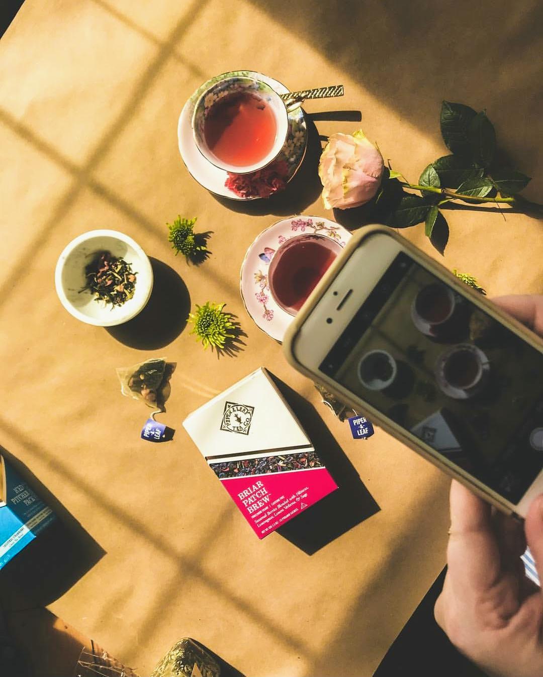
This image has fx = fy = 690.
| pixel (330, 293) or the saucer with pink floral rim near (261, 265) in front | pixel (330, 293) |
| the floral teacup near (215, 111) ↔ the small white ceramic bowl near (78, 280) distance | 9.2 in |
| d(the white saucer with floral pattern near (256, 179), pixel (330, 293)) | 8.8 in |
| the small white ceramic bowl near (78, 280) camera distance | 29.6 in |
